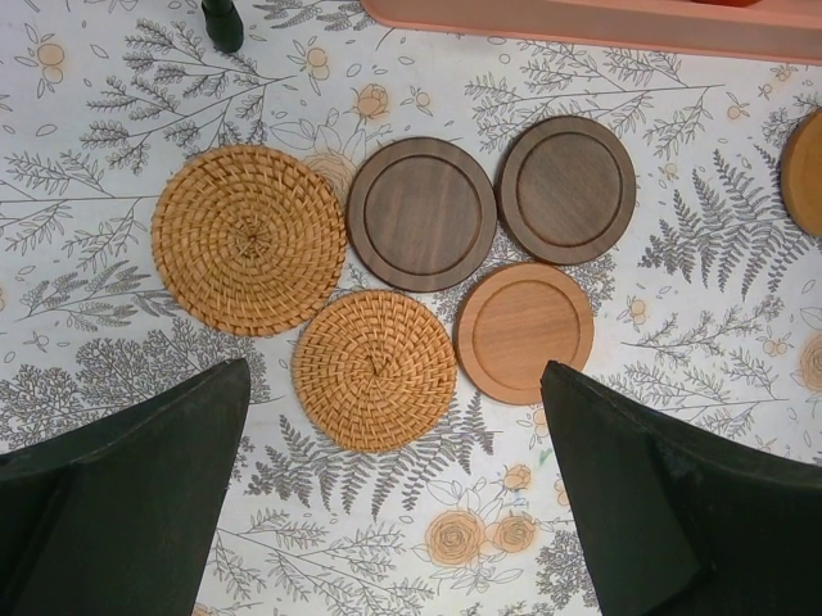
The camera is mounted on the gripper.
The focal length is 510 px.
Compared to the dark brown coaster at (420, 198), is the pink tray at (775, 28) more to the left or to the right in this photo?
right
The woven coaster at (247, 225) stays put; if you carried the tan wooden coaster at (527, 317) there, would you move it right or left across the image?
left
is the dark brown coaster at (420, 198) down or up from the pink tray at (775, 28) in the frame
down
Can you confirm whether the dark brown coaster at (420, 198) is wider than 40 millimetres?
Yes
